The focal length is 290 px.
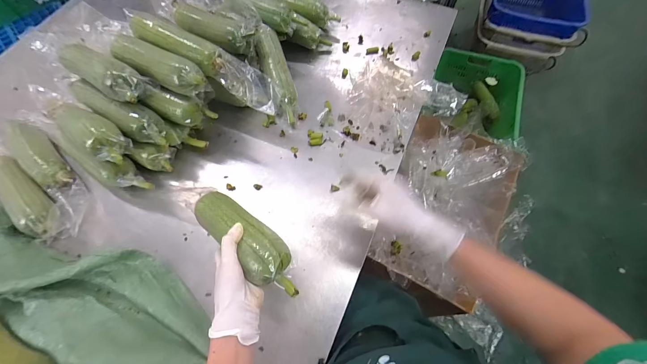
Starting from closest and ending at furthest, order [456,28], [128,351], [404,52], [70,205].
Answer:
[128,351], [70,205], [404,52], [456,28]

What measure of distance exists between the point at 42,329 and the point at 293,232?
41.3 centimetres

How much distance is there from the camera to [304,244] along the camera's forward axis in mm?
542

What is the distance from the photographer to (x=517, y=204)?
1.285 meters

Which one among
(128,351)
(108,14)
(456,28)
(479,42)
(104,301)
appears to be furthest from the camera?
(456,28)

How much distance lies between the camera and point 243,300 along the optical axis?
364 mm

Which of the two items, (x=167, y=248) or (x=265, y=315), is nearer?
(x=265, y=315)

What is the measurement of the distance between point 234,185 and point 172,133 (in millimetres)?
166

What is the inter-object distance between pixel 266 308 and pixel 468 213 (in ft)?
1.776

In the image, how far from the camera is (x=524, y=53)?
1.377 meters

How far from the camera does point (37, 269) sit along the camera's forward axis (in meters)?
0.523

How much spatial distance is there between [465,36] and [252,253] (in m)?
1.848

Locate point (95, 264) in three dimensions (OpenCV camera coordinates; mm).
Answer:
(-376, 136, 483)

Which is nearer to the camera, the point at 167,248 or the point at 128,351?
the point at 128,351

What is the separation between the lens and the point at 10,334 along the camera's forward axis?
0.450 m

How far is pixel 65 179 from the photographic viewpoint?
579 millimetres

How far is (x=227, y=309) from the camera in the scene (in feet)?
1.160

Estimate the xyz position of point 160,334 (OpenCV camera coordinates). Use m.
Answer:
(-0.246, 0.231, 0.444)

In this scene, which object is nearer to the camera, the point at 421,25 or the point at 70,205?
the point at 70,205

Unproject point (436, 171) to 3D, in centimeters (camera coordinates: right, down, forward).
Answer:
(29.5, -2.6, 76.3)

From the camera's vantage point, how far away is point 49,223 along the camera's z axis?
528mm

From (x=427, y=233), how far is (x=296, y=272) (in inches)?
9.68

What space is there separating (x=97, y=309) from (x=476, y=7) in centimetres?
202.4
